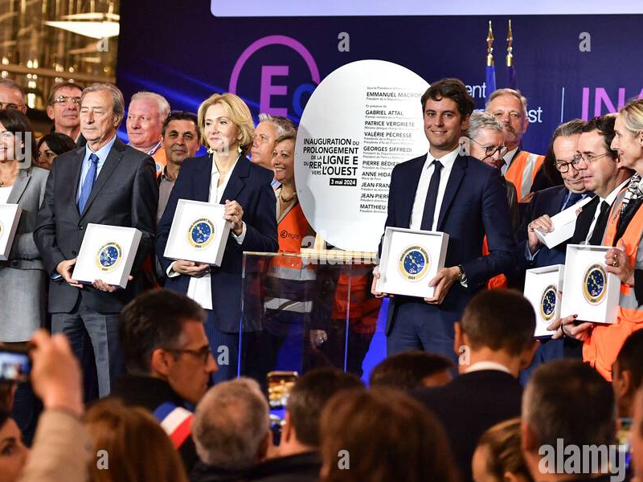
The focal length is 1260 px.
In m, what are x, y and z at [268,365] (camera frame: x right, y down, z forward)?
(-0.24, 0.56, 5.69)

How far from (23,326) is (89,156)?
3.03 feet

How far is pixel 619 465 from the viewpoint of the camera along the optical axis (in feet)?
9.42

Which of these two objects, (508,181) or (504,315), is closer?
(504,315)

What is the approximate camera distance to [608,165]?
5518mm

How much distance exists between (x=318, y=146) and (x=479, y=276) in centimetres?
219

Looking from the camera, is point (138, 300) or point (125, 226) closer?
point (138, 300)

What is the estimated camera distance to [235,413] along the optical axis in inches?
113

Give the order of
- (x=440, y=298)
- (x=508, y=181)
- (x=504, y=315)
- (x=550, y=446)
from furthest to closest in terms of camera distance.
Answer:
1. (x=508, y=181)
2. (x=440, y=298)
3. (x=504, y=315)
4. (x=550, y=446)

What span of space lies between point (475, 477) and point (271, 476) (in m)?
0.50

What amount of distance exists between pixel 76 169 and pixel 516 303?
3.22 meters

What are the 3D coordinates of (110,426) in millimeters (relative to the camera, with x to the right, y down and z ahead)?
(-401, 354, 2391)

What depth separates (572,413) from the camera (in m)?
2.61

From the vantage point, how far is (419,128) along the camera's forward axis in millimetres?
7377

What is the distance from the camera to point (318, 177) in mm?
7541

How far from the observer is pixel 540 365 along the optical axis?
2673mm

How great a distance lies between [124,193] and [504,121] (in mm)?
2051

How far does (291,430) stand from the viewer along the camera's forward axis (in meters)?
3.02

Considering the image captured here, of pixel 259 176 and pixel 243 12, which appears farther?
pixel 243 12

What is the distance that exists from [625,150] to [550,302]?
0.72 meters

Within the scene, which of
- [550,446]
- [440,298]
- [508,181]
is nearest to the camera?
[550,446]

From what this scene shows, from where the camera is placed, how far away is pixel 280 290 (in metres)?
5.71

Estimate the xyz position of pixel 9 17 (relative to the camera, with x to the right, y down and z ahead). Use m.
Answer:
(-2.80, -2.01, 11.44)
